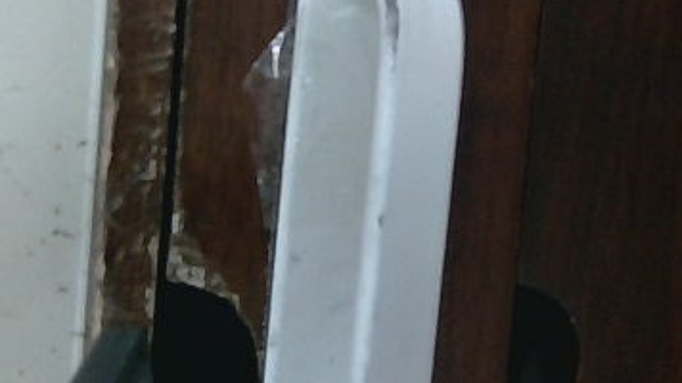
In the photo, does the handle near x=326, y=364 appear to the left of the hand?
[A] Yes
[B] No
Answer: A
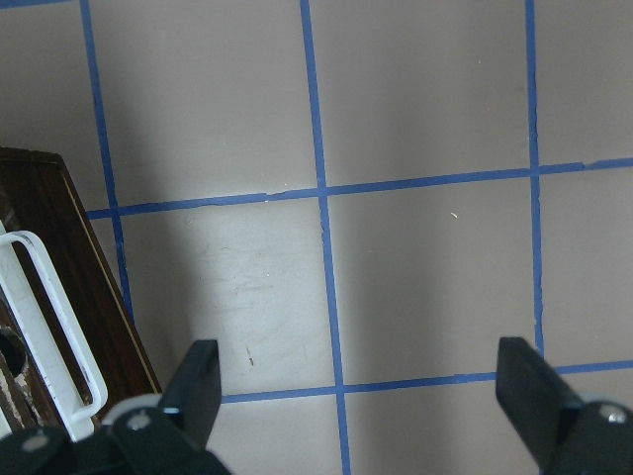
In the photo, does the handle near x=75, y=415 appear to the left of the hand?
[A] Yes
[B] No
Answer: A
